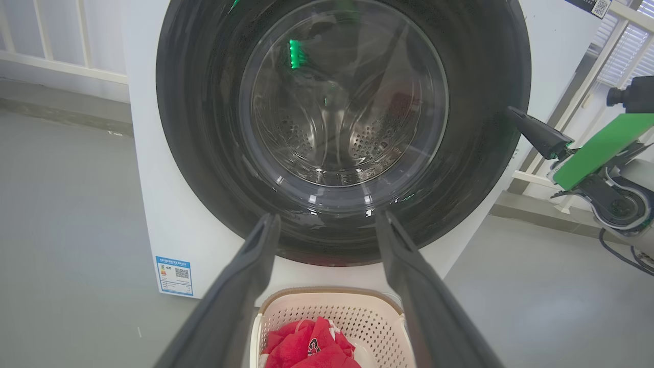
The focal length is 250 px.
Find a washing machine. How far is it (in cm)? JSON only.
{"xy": [319, 105], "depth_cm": 37.5}
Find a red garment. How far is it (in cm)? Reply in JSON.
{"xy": [303, 346], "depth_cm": 40.8}
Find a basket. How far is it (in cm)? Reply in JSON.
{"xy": [361, 311], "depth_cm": 51.9}
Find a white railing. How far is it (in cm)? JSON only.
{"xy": [539, 179], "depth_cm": 131.1}
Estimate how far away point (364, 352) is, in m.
0.53
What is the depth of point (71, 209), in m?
0.67
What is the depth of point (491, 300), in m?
0.76
